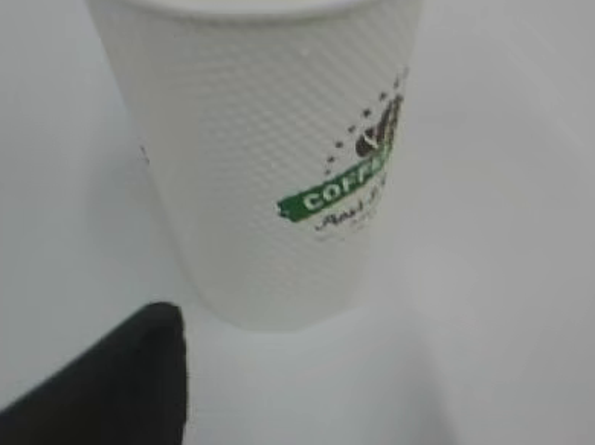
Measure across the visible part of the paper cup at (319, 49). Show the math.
Actual span ≈ 7.2 cm
Edges: (135, 126), (420, 8)
Apparent span = √((420 - 135)² + (126 - 8)²) = 308 px
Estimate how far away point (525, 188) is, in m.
0.279
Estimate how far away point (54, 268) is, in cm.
23.9
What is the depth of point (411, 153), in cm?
29.1
